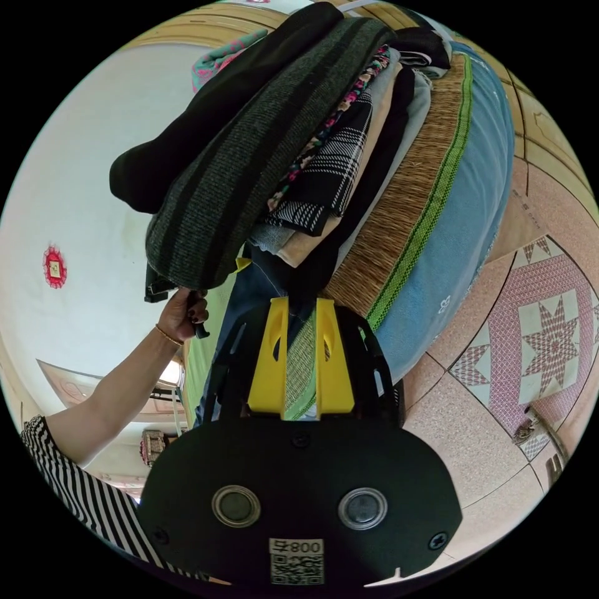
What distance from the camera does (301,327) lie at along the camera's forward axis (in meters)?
0.275

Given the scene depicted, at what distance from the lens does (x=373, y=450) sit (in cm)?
4.0

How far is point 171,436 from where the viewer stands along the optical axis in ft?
7.092

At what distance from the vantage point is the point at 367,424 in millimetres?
48

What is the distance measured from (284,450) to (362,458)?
24mm

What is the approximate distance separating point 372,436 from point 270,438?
3.2 cm

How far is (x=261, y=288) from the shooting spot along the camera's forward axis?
37.9cm

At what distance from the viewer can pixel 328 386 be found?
2.65 inches

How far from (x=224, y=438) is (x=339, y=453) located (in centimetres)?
3.5

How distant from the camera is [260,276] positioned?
38.6cm

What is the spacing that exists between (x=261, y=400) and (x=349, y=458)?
0.038m

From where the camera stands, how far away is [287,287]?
0.751 ft

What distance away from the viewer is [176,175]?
3.73 inches

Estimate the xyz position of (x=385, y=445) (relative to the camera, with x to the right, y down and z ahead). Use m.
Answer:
(0.027, 0.044, 0.041)

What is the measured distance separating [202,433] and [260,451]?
0.067 ft

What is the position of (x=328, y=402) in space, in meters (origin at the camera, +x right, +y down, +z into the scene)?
(0.011, 0.038, 0.062)

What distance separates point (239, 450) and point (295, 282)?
0.647 feet

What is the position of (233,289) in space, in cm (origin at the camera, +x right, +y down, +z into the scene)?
(-19.8, -4.7, 50.9)
